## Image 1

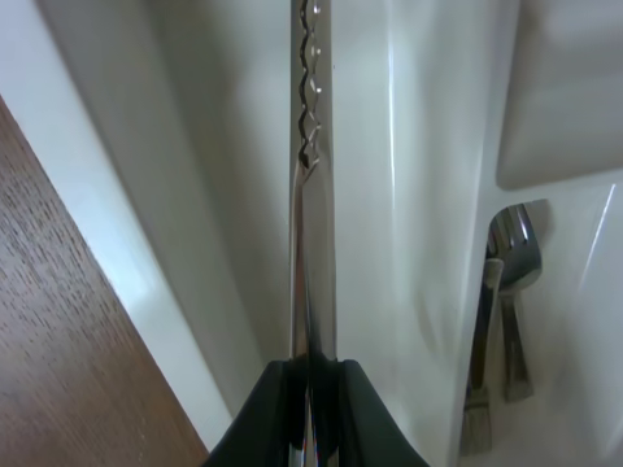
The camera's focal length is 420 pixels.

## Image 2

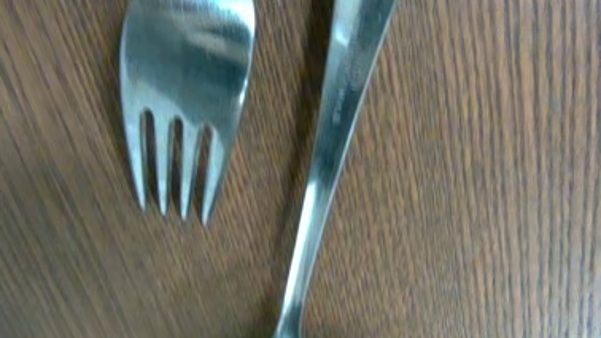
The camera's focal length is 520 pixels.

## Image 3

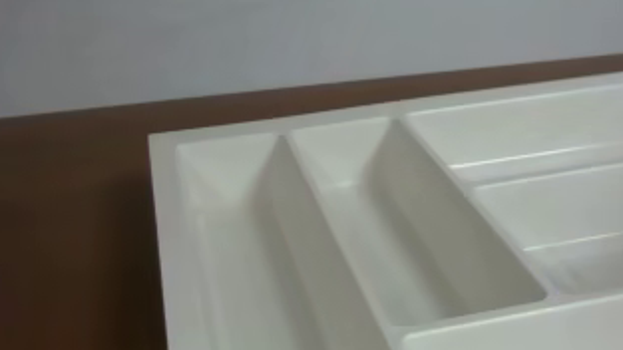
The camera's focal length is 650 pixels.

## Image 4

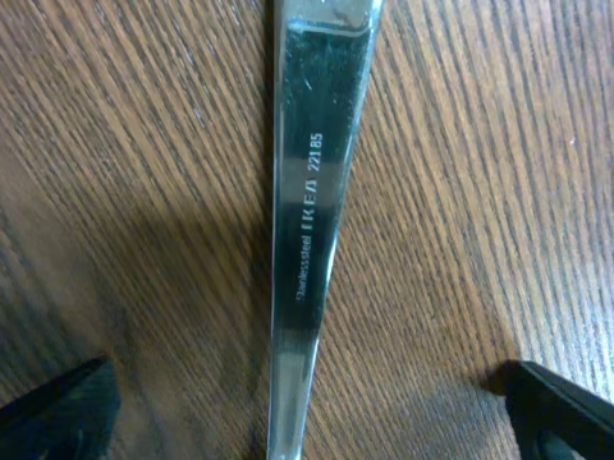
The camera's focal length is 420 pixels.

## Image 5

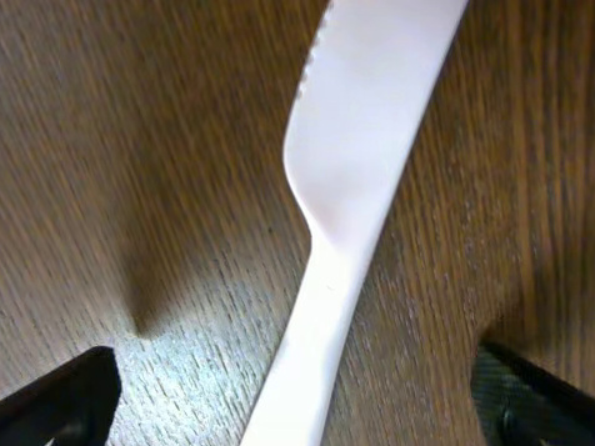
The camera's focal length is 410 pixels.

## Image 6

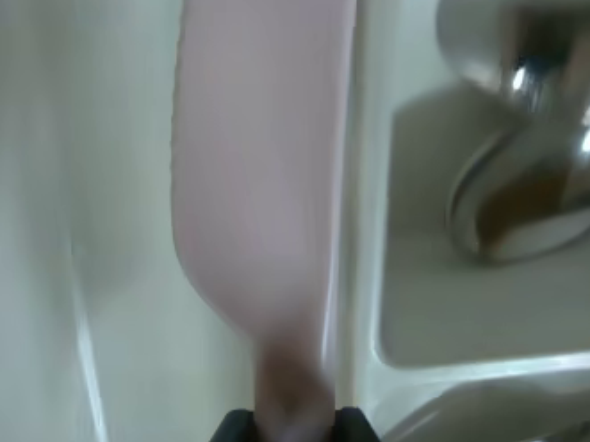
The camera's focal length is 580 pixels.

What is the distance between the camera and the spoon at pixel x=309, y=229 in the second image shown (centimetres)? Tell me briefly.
About 13.4 cm from the camera.
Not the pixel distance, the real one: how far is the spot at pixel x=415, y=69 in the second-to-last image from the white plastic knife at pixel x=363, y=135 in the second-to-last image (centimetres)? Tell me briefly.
~1.5 cm
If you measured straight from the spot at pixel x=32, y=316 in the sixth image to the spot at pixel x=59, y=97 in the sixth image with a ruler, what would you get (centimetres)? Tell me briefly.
About 6.0 cm, straight-line.
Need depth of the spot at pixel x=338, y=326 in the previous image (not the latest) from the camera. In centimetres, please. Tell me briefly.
Depth: 9.4 cm.
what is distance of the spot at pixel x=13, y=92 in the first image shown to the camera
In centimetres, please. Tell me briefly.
Maybe 8.9 cm.
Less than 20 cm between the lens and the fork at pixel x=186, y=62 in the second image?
yep
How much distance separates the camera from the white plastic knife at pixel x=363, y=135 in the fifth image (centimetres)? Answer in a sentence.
The white plastic knife at pixel x=363, y=135 in the fifth image sits about 7.7 cm away.
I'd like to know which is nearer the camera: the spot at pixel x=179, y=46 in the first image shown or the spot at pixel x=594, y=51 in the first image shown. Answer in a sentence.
The spot at pixel x=179, y=46 in the first image shown sits closer.
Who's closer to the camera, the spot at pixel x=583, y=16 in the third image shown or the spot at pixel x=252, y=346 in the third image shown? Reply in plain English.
Looks like the spot at pixel x=252, y=346 in the third image shown.
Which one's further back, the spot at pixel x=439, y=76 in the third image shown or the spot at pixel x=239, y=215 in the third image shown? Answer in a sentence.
That's the spot at pixel x=439, y=76 in the third image shown.
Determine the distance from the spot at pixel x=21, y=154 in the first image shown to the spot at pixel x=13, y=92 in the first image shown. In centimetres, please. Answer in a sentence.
My estimate is 7.4 cm.
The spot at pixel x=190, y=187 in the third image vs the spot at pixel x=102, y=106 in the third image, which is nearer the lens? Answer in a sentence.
The spot at pixel x=190, y=187 in the third image is closest.
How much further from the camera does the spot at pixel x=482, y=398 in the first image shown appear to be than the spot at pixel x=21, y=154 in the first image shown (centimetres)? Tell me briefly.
Roughly 11.2 cm.
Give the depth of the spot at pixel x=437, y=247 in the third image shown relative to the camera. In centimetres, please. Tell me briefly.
Around 38.8 cm.
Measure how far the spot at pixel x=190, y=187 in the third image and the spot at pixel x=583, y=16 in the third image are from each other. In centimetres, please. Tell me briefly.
Best guess: 45.4 cm.
